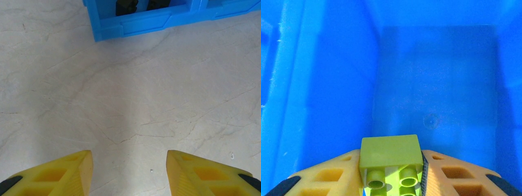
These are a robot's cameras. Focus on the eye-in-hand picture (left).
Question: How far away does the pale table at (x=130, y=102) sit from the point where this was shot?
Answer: Maybe 10.2 in.

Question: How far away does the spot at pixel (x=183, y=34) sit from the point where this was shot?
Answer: Maybe 11.1 in.

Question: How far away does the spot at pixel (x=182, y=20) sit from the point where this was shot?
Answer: Maybe 9.5 in.

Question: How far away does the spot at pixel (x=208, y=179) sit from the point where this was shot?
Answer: Maybe 2.8 in.

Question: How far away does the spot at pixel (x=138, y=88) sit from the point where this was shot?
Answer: Maybe 10.3 in.

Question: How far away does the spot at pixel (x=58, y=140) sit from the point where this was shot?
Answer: Maybe 9.5 in.

